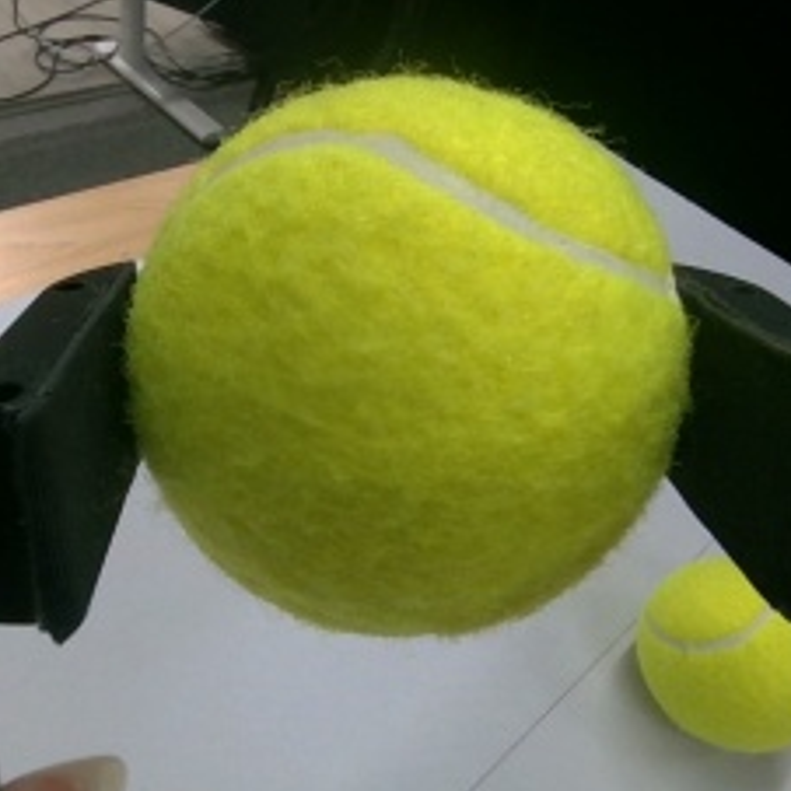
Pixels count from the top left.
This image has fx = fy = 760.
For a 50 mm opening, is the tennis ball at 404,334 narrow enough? No
